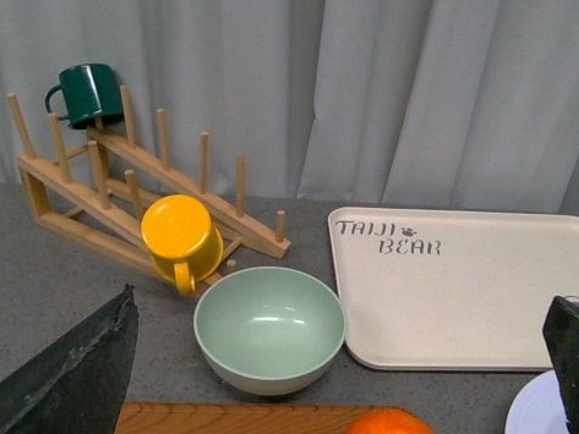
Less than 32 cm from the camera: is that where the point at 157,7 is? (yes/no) No.
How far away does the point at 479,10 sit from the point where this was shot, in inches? 22.5
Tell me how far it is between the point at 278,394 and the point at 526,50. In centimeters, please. 51.0
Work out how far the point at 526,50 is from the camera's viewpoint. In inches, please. 23.9
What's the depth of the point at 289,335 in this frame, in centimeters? 48.4
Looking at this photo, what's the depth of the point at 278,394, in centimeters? 41.0
